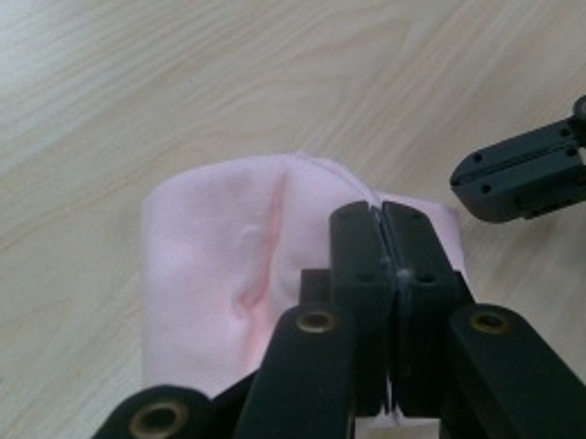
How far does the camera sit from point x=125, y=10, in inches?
8.9 in
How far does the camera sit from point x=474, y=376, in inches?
2.4 in
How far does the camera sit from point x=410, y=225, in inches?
3.7 in
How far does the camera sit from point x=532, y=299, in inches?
7.0 in
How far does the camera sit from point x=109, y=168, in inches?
7.3 in
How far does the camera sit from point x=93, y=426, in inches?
5.6 in
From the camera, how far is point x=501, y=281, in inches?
7.1 in
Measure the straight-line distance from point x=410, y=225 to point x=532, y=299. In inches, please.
4.3 in
